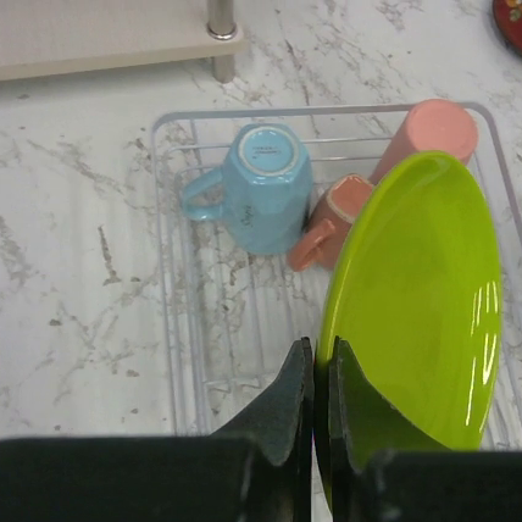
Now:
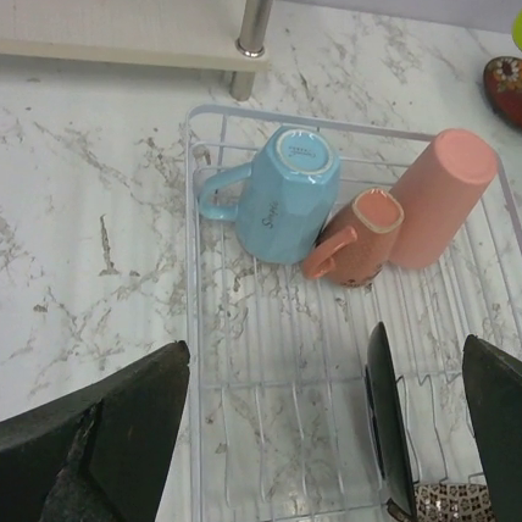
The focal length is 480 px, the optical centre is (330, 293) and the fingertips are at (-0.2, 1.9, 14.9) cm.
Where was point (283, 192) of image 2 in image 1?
[252, 196]
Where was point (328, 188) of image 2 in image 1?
[298, 183]
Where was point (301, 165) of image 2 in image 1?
[266, 166]
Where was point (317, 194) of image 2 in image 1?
[287, 192]
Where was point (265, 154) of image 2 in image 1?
[229, 160]
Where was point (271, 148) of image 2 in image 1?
[234, 153]
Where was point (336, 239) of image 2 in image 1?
[315, 232]
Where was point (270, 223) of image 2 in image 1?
[249, 223]
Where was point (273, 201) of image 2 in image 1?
[246, 205]
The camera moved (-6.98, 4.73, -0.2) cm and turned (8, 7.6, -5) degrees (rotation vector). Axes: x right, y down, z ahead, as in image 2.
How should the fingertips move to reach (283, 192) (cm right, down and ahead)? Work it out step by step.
Same point in image 1: (252, 196)
Lens distortion: small
Corrected for the turn = (252, 196) rotated by (-8, -7.6, 5) degrees = (193, 253)
Disparity in x = 193 − 283 = -90 px
Pixels from centre = 193 − 330 = -137 px
Depth = (focal length × move right − pixels from centre × move ahead) / disparity = (480 × (-6.98) − (-137) × (-0.2)) / (-90) = (-3350.4 − 27.4) / (-90) = -3377.8 / (-90) = 37.5 cm
Right of the camera = (x − centre x) × depth / focal length = (283 − 330) × 37.5 / 480 = -3.7 cm
Down from the camera = (y − centre y) × depth / focal length = (192 − 293) × 37.5 / 480 = -7.9 cm
Offset = (right, down, depth) − fingertips = (-3.7, -7.9, 37.5) − (-0.2, 1.9, 14.9) = (-3.5, -9.8, 22.6) cm
Between the fingers? no
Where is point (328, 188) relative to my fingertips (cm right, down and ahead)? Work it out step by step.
Same point in image 1: (298, 183)
Lens distortion: small
Corrected for the turn = (298, 183) rotated by (-8, -7.6, 5) degrees = (241, 245)
Disparity in x = 241 − 328 = -87 px
Pixels from centre = 241 − 330 = -89 px
Depth = (focal length × move right − pixels from centre × move ahead) / disparity = (480 × (-6.98) − (-89) × (-0.2)) / (-87) = (-3350.4 − 17.8) / (-87) = -3368.2 / (-87) = 38.7 cm
Right of the camera = (x − centre x) × depth / focal length = (328 − 330) × 38.7 / 480 = -0.2 cm
Down from the camera = (y − centre y) × depth / focal length = (188 − 293) × 38.7 / 480 = -8.5 cm
Offset = (right, down, depth) − fingertips = (-0.2, -8.5, 38.7) − (-0.2, 1.9, 14.9) = (0.0, -10.4, 23.8) cm
Between the fingers? no
